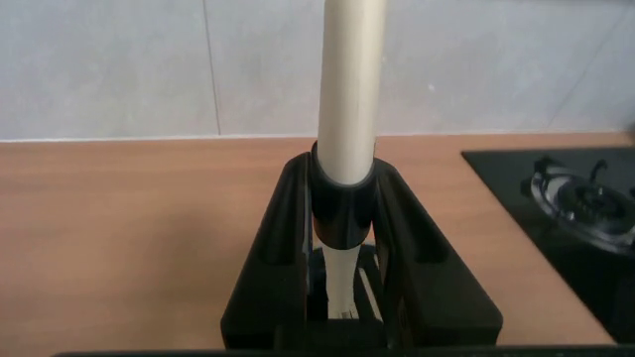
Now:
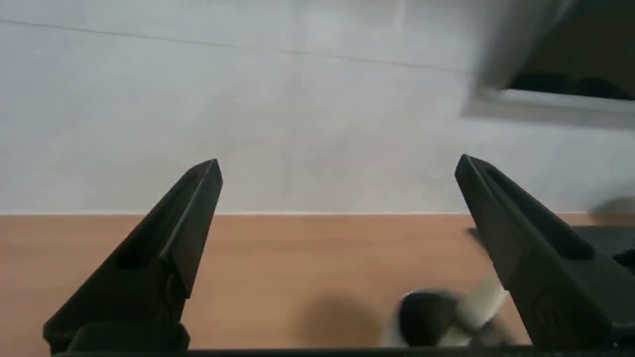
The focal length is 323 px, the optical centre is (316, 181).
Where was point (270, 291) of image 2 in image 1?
[168, 235]
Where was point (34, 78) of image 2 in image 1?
out of view
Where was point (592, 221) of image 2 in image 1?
[629, 141]
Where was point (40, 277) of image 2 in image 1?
out of view
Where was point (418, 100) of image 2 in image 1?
out of view
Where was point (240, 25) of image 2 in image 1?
out of view
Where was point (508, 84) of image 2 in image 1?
out of view
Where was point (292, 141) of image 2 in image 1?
[210, 32]
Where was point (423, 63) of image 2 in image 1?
out of view
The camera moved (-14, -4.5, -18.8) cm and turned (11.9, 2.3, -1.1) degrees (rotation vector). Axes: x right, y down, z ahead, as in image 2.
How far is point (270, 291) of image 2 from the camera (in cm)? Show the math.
In image 1: (168, 235)
Lens distortion: small
Without the rotation = (168, 235) rotated by (-11.9, -2.3, 1.1) degrees = (141, 306)
Disparity in x = 141 - 270 = -129 px
Pixels from centre = 141 - 316 = -175 px
Depth = (focal length * move right - pixels from centre * move ahead) / disparity = (323 * (-14) - (-175) * (-18.8)) / (-129) = (-4522 - 3290) / (-129) = -7812 / (-129) = 60.6 cm
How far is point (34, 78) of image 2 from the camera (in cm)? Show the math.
In image 1: out of view, so can't triangulate
Estimated depth: about 59.6 cm
